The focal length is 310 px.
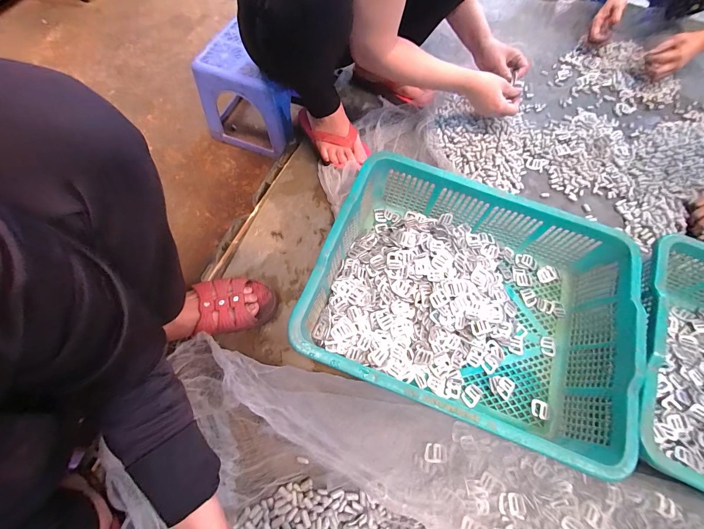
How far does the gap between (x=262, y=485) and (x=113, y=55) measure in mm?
1361

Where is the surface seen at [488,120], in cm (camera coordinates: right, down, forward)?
(31.4, -33.0, 71.2)

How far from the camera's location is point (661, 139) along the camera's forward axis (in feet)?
2.57

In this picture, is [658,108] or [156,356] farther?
[658,108]

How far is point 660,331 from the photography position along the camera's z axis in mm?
459

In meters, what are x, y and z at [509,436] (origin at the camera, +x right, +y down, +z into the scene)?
(0.200, 0.218, 0.394)

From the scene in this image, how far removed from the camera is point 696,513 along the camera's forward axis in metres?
0.46

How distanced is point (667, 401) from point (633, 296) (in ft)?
0.62

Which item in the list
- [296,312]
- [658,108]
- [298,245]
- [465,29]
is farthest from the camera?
[658,108]

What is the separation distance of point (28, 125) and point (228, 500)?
0.47m

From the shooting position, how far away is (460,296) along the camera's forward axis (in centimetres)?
52.0

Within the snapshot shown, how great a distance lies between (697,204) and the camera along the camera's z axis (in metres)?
0.65

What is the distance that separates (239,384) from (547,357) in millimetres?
518

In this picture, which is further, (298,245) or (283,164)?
(283,164)

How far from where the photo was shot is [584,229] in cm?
53.4

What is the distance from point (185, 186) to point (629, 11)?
1.51 m

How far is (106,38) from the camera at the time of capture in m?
1.09

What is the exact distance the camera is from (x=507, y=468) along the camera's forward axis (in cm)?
45.7

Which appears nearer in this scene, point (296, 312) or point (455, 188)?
point (296, 312)

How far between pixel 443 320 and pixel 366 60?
1.524ft

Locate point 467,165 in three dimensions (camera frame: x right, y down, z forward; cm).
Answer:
(25.8, -22.0, 69.3)

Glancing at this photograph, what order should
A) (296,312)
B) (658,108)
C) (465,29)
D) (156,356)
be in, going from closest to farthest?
(156,356) < (296,312) < (465,29) < (658,108)

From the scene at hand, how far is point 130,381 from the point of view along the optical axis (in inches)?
11.78
